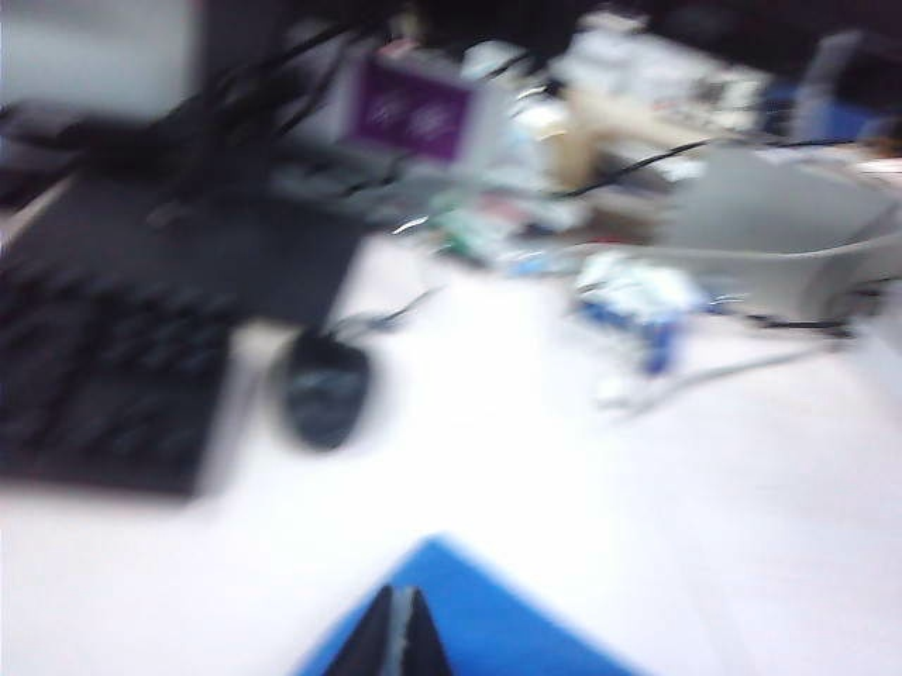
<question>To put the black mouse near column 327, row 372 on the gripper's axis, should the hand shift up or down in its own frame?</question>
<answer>down</answer>
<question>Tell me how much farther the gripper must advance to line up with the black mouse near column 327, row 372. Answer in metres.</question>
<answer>0.26</answer>
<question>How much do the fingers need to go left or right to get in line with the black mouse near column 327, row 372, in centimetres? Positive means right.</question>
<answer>-7</answer>
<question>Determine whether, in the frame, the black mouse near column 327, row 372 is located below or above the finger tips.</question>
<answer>above</answer>
